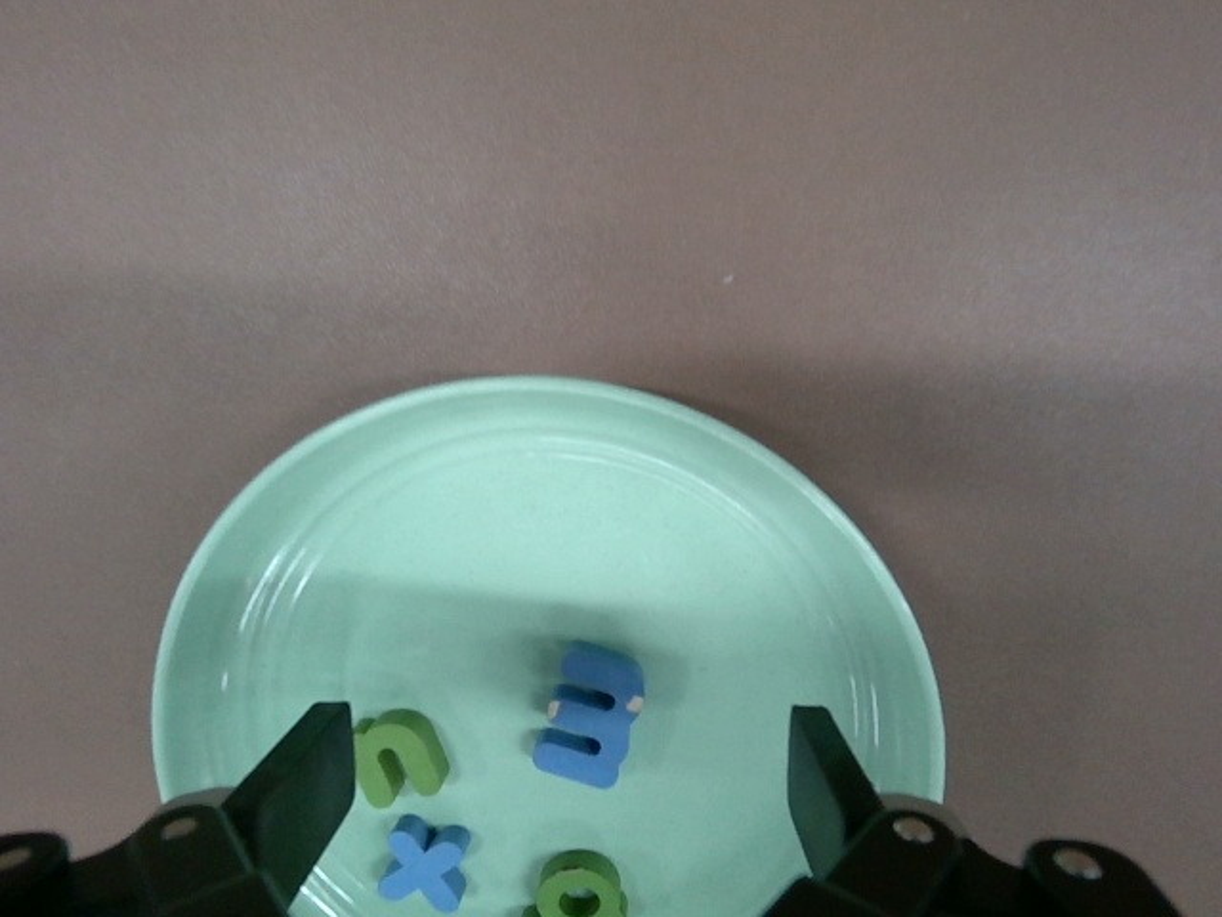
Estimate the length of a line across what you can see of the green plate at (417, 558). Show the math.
Real span ~ 18.6 cm
Edges: (161, 646), (923, 646)
Span in pixels = 923 - 161 = 762 px
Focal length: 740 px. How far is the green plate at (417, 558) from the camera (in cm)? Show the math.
Depth = focal length * real span / span in pixels = 740 * 18.6 / 762 = 18.1 cm
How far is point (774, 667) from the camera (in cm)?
19.8
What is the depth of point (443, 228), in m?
0.188
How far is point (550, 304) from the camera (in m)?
0.190
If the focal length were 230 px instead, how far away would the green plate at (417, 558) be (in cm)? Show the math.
Depth = focal length * real span / span in pixels = 230 * 18.6 / 762 = 5.6 cm
